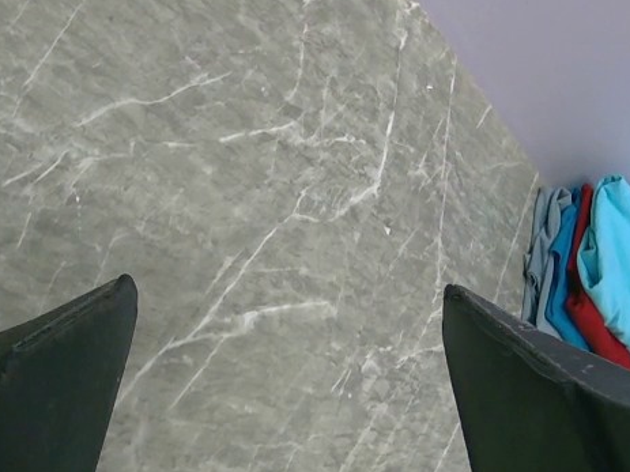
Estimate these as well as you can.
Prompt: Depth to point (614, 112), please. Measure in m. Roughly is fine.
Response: 0.67 meters

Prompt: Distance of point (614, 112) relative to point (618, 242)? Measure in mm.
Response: 171 millimeters

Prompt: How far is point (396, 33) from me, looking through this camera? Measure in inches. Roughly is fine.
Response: 23 inches

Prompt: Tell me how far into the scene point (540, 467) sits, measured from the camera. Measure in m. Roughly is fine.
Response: 0.09 meters

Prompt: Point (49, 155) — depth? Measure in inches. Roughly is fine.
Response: 12 inches

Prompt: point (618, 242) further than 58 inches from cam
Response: no

